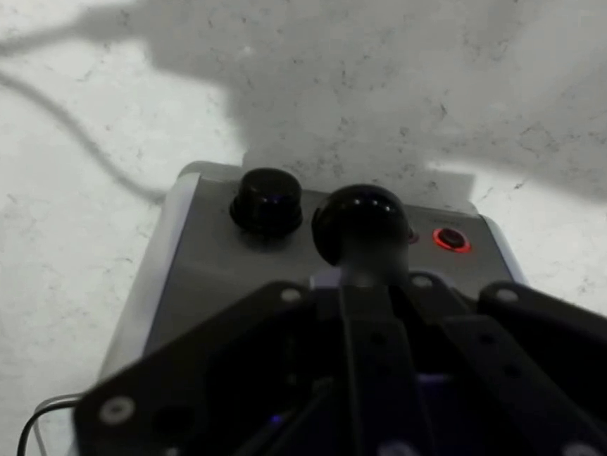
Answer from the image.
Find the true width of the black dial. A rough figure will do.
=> 3 cm
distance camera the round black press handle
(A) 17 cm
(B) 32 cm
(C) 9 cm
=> A
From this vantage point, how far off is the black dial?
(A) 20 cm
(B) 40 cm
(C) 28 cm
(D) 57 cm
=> A
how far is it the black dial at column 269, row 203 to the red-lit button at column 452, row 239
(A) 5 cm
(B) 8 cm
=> B
